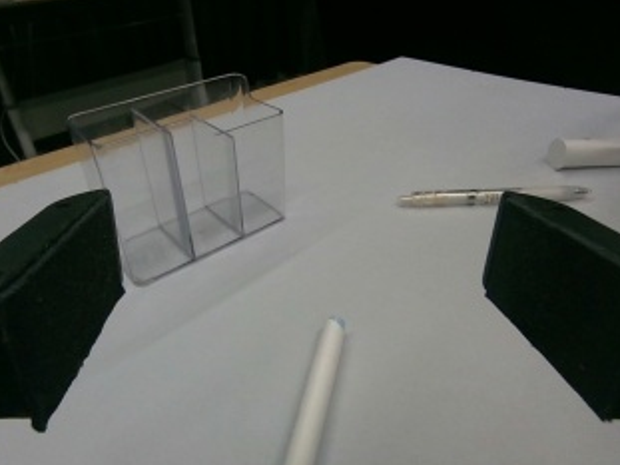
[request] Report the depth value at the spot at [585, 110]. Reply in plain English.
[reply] From the viewpoint of this photo, the spot at [585, 110] is 51.6 cm away.
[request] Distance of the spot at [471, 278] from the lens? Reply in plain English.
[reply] Along the camera's viewing axis, the spot at [471, 278] is 28.2 cm out.
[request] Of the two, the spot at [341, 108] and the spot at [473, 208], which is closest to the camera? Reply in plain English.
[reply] Comparing the spot at [341, 108] and the spot at [473, 208], the smaller distance from the camera belongs to the spot at [473, 208].
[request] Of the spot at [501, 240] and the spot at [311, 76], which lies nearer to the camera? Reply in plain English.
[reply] Out of the spot at [501, 240] and the spot at [311, 76], closest to the camera is the spot at [501, 240].
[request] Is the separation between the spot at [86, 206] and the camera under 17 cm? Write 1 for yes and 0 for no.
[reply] 1
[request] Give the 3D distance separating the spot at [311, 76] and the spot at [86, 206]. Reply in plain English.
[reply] The spot at [86, 206] lies at a distance from the spot at [311, 76] of about 70.4 cm.
